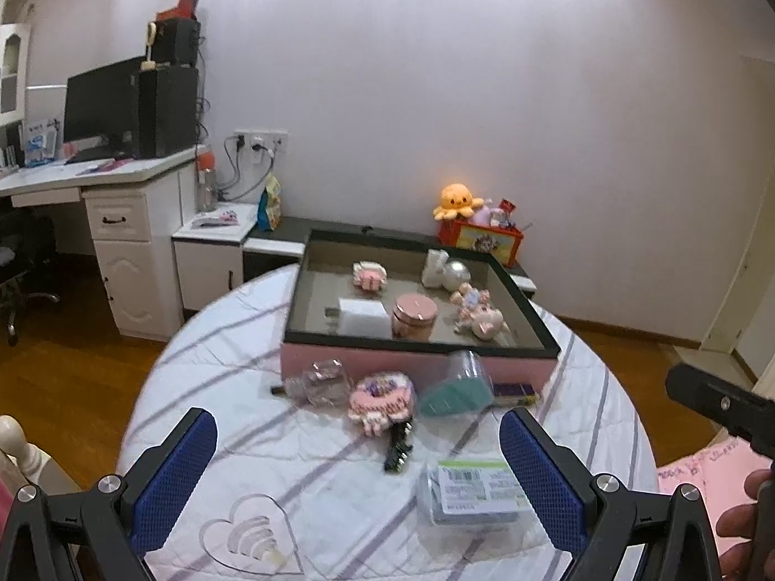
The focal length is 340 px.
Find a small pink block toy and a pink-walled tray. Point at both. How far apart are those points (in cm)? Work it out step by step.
Small pink block toy: at (370, 275), depth ≈ 42.9 cm
Pink-walled tray: at (419, 360), depth ≈ 29.9 cm
Gap across the image ≈ 9.6 cm
Depth gap = 42.9 − 29.9 = 13.0 cm
Distance = √(gap across the image² + depth gap²) = √(9.6² + 13.0²) = 16.2 cm
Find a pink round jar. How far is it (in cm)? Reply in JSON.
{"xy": [415, 314], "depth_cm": 32.8}
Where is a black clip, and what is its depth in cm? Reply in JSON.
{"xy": [400, 449], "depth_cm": 25.0}
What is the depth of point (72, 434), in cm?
82.8
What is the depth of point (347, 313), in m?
0.314
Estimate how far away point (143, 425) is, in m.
0.237
